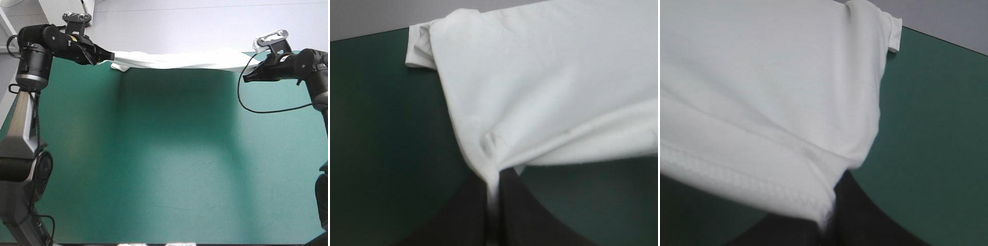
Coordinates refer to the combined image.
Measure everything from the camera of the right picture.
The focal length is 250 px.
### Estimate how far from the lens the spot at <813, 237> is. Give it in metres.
0.065 m

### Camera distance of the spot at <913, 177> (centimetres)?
34.9 cm

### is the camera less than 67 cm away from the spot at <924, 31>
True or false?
True

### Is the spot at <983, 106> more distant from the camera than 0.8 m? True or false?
False

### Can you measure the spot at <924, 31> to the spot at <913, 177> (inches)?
10.3 in

